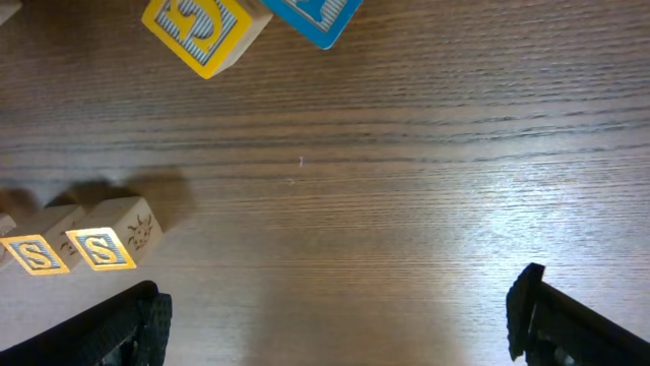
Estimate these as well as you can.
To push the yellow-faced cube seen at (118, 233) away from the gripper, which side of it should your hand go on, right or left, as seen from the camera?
right
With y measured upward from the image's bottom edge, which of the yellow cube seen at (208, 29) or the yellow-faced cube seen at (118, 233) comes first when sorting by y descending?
the yellow cube
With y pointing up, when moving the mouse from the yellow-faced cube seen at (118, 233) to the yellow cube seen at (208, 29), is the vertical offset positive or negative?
positive
